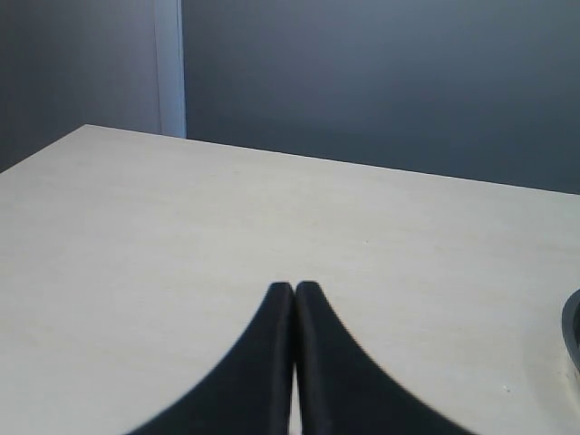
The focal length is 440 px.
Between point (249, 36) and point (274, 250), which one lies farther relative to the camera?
point (249, 36)

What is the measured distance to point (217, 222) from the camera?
527 millimetres

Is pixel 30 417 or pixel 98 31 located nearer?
pixel 30 417

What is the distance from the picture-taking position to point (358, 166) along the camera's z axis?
28.15 inches

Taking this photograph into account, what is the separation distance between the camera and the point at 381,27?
2.849ft

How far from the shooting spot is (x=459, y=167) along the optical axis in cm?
97.9

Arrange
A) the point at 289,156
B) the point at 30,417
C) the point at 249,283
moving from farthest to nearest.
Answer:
the point at 289,156, the point at 249,283, the point at 30,417

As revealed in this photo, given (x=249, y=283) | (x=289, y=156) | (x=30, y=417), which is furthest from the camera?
(x=289, y=156)

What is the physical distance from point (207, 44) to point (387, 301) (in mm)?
694

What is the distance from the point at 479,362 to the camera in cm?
37.2

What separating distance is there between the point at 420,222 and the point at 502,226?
10.8cm

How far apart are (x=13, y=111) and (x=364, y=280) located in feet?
2.856

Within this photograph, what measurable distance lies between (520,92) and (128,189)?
0.761m

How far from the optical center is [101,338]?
36.1cm

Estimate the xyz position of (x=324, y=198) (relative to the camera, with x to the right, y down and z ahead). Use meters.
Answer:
(0.049, 0.002, 0.603)

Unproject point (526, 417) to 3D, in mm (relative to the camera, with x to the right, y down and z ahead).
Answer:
(175, 161, 330)

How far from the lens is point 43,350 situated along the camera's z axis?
346 millimetres

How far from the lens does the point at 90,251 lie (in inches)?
18.03

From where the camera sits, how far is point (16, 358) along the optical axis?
1.105 feet

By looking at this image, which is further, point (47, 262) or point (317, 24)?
point (317, 24)

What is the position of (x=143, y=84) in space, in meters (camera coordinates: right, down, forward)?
(-0.293, -0.228, 0.909)

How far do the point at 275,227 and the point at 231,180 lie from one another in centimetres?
13.0

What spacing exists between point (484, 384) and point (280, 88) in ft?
2.372
